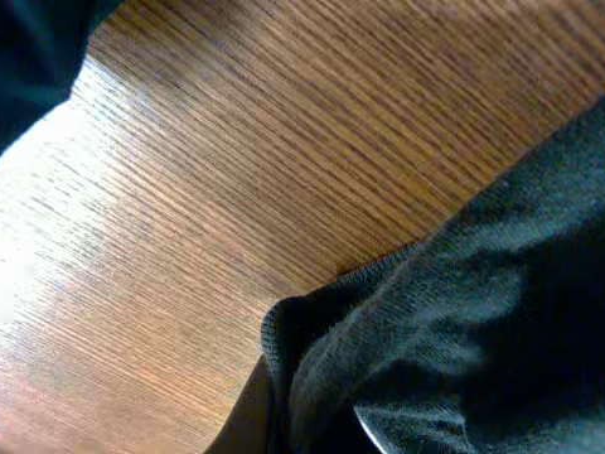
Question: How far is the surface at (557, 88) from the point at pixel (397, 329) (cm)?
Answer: The distance is about 5.4 cm.

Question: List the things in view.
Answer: A dark, folded piece of fabric lies on a brown wood-grain surface, with another dark piece at the top left and dark shapes at the bottom edge.

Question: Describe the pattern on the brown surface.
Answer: Fine, parallel wood-grain streaks

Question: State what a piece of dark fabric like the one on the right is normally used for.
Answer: Fabric like this is normally used for making clothing or other textile items.

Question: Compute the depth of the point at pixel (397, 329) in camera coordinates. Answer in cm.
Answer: I'd estimate 8.9 cm.

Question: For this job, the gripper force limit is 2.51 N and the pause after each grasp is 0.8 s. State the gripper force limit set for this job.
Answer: The gripper force limit is 2.51 N.

